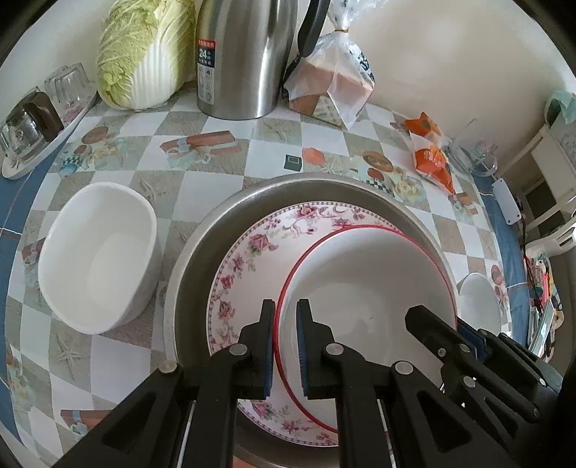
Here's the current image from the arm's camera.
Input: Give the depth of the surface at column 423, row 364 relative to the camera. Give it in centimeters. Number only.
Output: 12.3
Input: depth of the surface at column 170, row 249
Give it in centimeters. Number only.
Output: 18.9
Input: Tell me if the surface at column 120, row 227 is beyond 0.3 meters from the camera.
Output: No.
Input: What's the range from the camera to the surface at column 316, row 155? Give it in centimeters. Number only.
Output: 27.8
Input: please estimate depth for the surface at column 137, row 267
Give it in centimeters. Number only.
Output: 17.2
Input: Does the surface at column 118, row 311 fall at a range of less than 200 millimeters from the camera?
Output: Yes.
